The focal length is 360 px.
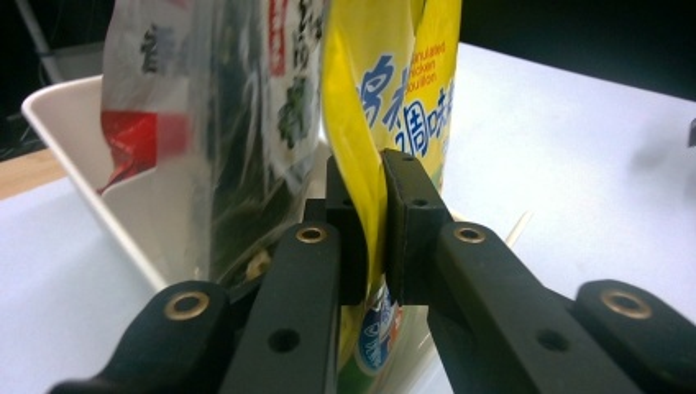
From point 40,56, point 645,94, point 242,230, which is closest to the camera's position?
point 242,230

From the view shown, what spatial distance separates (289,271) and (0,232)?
27.8 cm

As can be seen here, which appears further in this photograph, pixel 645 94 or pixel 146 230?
pixel 645 94

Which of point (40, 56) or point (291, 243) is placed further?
point (40, 56)

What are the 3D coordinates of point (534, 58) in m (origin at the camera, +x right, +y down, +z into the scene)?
(0.335, -0.251, 0.638)

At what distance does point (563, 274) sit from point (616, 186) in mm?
145

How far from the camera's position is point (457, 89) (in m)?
0.48

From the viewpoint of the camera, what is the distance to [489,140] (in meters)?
0.37

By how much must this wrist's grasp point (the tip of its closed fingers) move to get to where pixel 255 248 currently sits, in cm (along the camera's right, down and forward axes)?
(-3.8, 2.3, 2.1)

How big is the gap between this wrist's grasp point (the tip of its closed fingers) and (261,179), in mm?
35

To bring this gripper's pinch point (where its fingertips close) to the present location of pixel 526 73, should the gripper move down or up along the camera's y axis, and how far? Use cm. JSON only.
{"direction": "up", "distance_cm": 19.0}

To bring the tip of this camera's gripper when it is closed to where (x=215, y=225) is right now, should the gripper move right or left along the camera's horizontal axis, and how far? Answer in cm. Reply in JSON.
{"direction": "left", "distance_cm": 4.6}

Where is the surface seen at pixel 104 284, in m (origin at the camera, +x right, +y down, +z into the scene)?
(-0.143, 0.051, 0.208)

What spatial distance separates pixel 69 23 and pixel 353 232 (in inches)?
67.29

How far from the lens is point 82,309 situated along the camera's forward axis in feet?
0.64

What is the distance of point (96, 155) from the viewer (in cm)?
21.3

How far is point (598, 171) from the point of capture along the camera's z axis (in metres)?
0.34

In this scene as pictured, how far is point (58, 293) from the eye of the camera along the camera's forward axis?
0.20 metres

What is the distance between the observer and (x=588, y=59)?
58.1cm

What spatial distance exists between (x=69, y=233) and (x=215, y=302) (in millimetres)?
242

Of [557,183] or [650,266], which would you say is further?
[557,183]

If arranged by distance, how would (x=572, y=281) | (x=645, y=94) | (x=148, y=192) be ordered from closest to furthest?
(x=148, y=192) < (x=572, y=281) < (x=645, y=94)

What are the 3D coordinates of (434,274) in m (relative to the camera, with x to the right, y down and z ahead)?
(0.019, 0.017, 0.079)

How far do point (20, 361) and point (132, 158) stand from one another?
11.0 centimetres

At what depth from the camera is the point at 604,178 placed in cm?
33.1

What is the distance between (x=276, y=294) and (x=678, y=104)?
650 millimetres

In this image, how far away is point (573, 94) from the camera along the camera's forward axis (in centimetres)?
49.4
